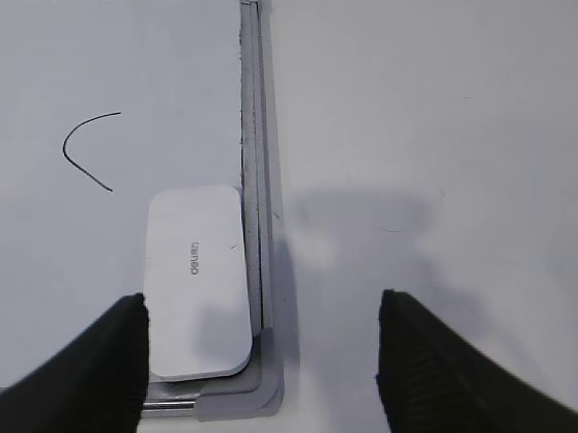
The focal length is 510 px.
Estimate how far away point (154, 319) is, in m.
0.283
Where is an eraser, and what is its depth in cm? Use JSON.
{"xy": [196, 285], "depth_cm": 29.4}
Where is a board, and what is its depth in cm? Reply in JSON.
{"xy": [255, 145], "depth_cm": 40.1}
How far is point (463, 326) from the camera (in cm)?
32.5
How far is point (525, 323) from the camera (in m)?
0.327
